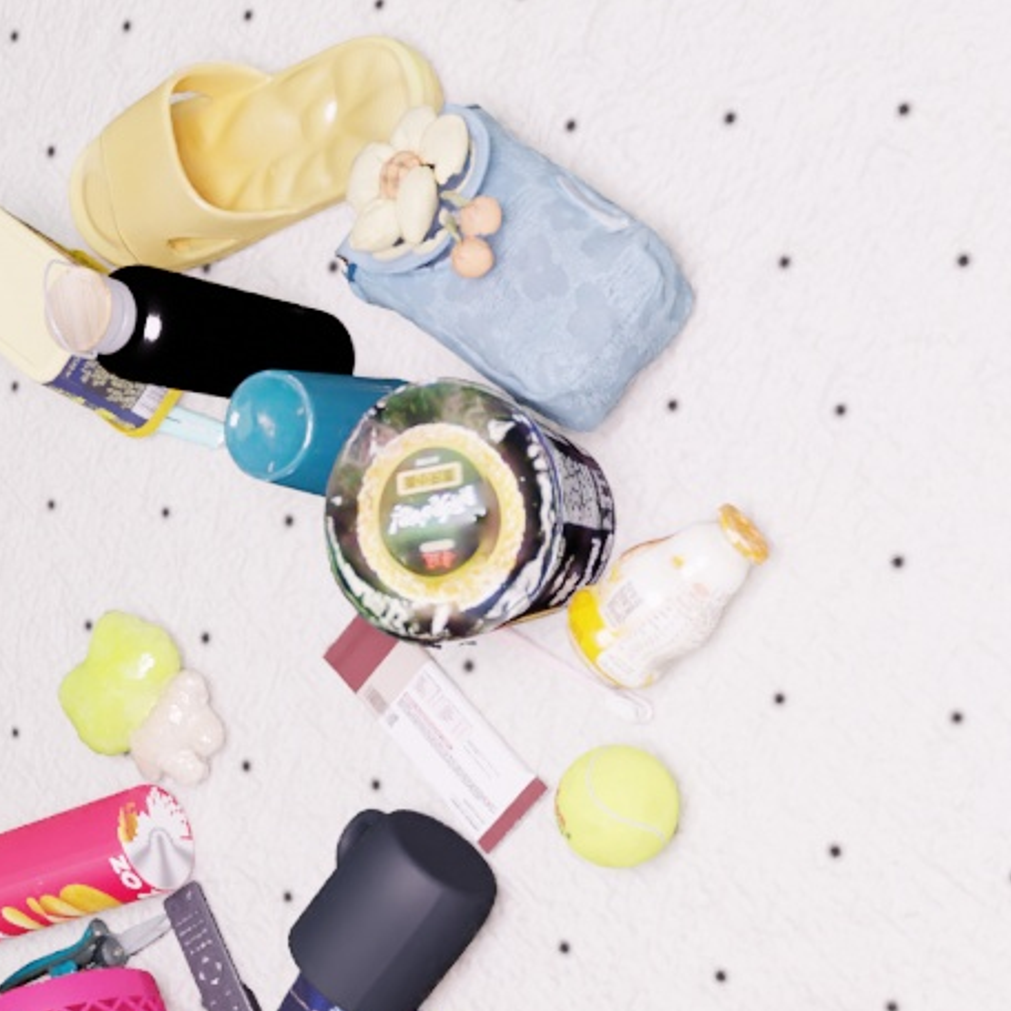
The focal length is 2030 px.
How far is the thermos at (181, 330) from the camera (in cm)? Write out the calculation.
Edges: (45, 304), (354, 367)
True span across the line of sight ≈ 17.0 cm
Span in pixels = √((354 - 45)² + (367 - 304)²) = 315 px
Depth = focal length · true span / span in pixels = 2030 · 17.0 / 315 = 109.6 cm
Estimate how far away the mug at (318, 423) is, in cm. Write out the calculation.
Edges: (237, 387), (403, 387)
True span across the line of sight ≈ 9.1 cm
Span in pixels = 403 - 237 = 166 px
Depth = focal length · true span / span in pixels = 2030 · 9.1 / 166 = 111.3 cm
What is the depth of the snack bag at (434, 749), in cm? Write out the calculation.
Edges: (344, 628), (516, 825)
True span across the line of sight ≈ 14.8 cm
Span in pixels = √((516 - 344)² + (825 - 628)²) = 262 px
Depth = focal length · true span / span in pixels = 2030 · 14.8 / 262 = 114.7 cm
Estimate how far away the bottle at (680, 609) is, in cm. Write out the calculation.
Edges: (587, 666), (750, 518)
True span across the line of sight ≈ 11.3 cm
Span in pixels = √((750 - 587)² + (666 - 518)²) = 220 px
Depth = focal length · true span / span in pixels = 2030 · 11.3 / 220 = 104.3 cm
